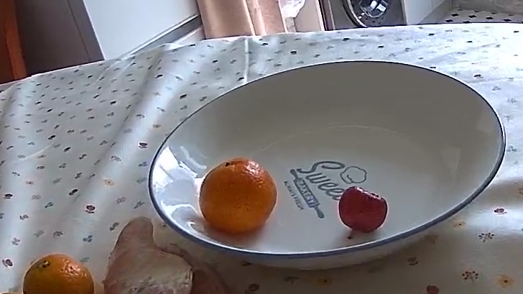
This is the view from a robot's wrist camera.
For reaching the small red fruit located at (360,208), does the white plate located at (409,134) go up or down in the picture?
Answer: down
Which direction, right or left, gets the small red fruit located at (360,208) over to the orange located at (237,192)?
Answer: left
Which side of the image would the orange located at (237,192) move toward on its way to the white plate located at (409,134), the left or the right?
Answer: right
